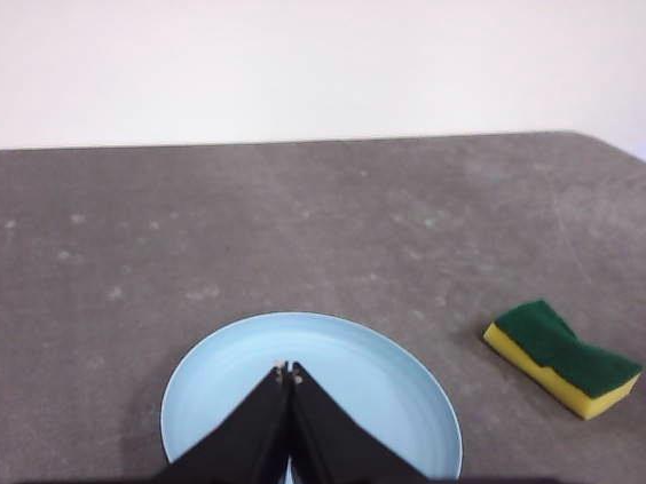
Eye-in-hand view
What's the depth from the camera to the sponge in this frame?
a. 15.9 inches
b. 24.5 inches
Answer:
a
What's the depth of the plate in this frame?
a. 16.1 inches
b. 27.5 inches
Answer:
a
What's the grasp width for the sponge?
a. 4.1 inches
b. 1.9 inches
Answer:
b
